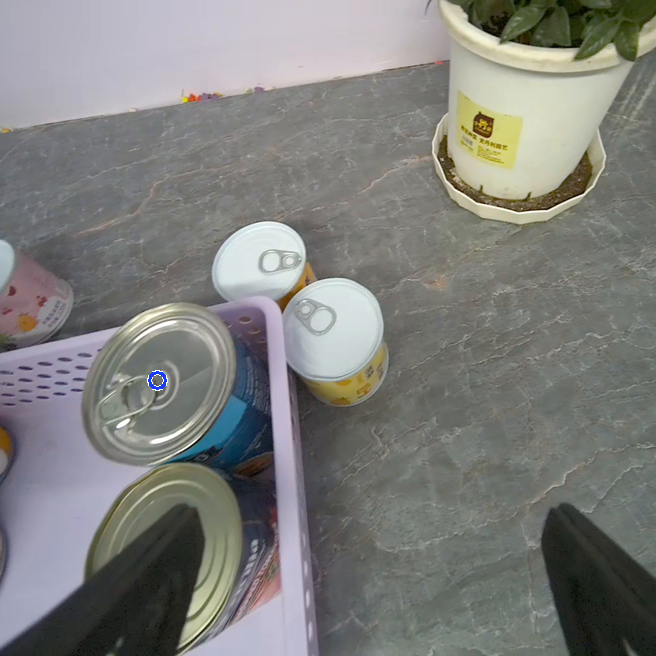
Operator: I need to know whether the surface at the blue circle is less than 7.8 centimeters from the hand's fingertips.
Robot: Nope
